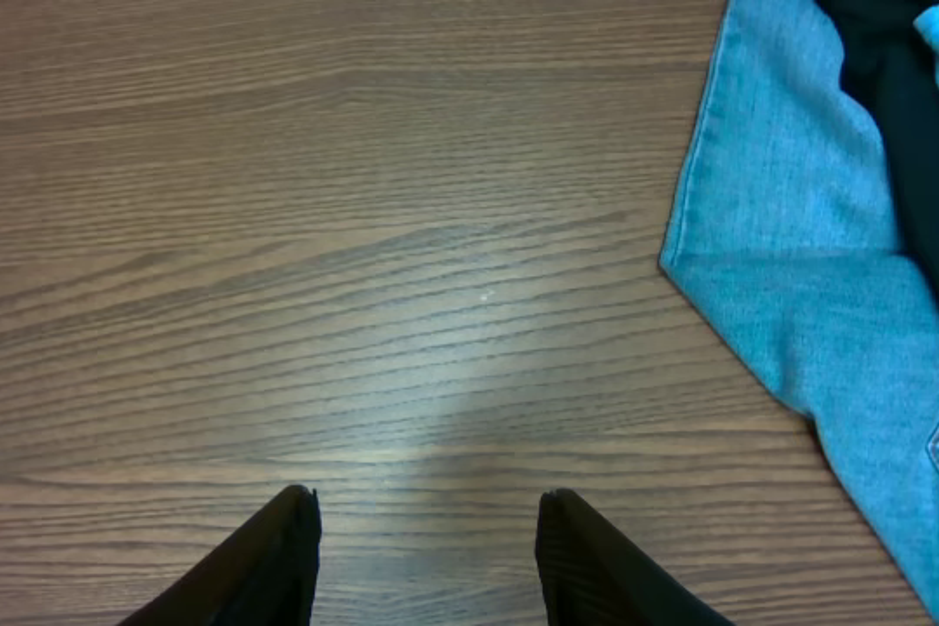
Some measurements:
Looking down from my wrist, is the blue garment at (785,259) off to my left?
nope
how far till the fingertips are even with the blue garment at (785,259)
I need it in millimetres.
About 211 millimetres along the axis.
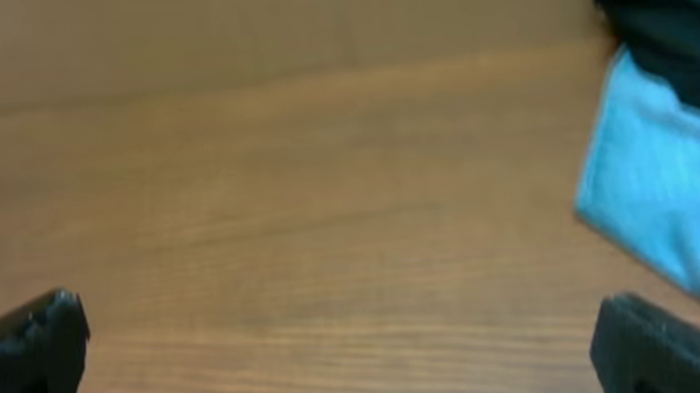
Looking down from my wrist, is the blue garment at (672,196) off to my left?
nope
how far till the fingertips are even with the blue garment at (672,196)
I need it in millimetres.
About 259 millimetres along the axis.
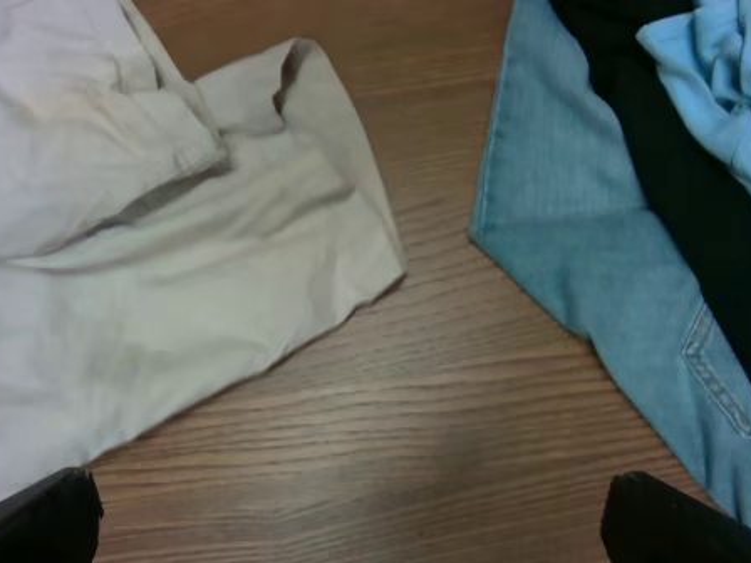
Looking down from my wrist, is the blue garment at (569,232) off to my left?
nope
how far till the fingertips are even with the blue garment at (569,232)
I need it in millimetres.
About 283 millimetres along the axis.
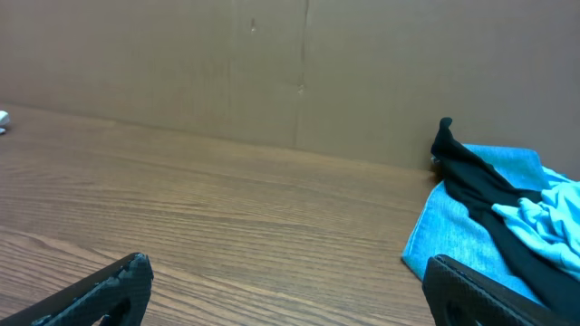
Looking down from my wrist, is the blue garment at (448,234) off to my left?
nope
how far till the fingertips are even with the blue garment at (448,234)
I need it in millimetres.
About 258 millimetres along the axis.
